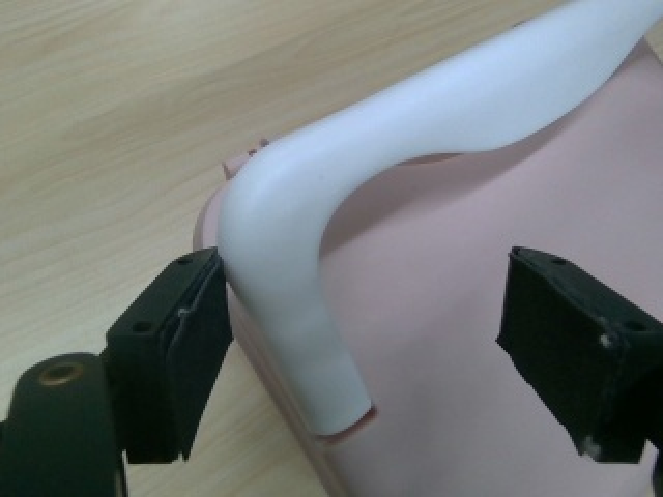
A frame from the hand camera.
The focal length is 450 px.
Prompt: depth of the spot at pixel (448, 42)
Response: 360 millimetres

Prompt: How far does the spot at pixel (154, 442) lie from the point of view of this shot?
Response: 71 millimetres

Prompt: How far is the spot at pixel (98, 220) from where the picture was taken?
Response: 265 millimetres

